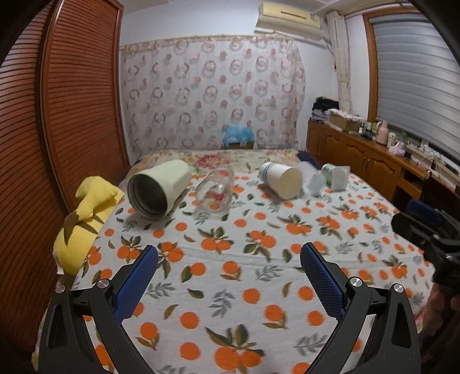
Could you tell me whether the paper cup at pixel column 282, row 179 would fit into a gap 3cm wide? No.
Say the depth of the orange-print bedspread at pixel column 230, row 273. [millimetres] From the viewpoint of this photo, the orange-print bedspread at pixel column 230, row 273 is 213mm away.
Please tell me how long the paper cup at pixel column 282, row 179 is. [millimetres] The overall length of the paper cup at pixel column 282, row 179 works out to 98mm.
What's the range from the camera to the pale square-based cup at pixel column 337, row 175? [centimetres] From the viewpoint of this photo, the pale square-based cup at pixel column 337, row 175 is 38.2cm away.
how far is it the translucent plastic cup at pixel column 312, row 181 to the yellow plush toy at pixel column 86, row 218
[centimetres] Going straight from the translucent plastic cup at pixel column 312, row 181 to the yellow plush toy at pixel column 86, row 218 covers 62.4cm.
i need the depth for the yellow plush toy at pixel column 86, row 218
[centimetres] The range from the camera to the yellow plush toy at pixel column 86, row 218 is 40.2cm.
